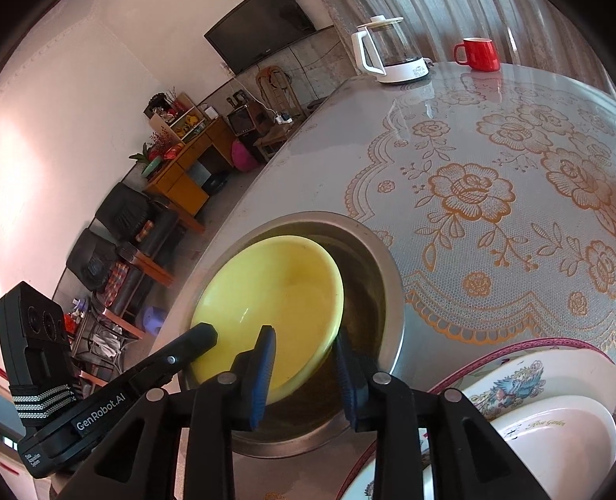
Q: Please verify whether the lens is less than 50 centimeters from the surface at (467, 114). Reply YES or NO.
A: YES.
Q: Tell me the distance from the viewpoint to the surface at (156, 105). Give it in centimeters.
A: Roughly 210.8 centimeters.
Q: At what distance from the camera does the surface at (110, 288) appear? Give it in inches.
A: It's roughly 69.5 inches from the lens.
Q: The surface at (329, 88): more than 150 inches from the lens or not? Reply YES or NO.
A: NO.
